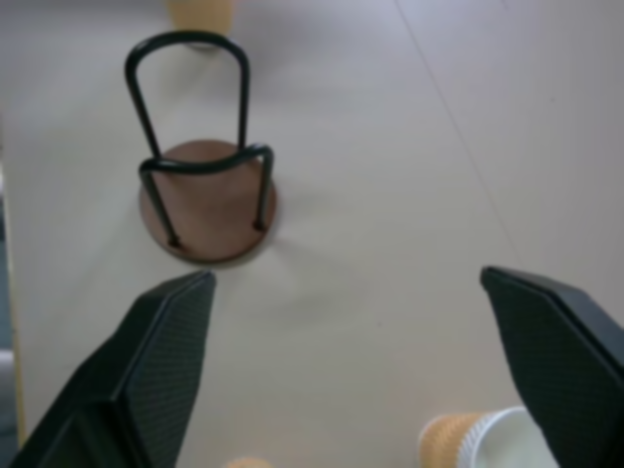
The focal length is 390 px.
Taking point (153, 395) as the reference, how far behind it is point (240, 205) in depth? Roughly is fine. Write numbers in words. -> twenty-four centimetres
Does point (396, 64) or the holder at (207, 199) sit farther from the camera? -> point (396, 64)
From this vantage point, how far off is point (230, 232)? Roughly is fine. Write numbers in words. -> twenty-nine centimetres
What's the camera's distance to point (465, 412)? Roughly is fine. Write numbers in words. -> twenty-eight centimetres
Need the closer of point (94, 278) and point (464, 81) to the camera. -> point (94, 278)
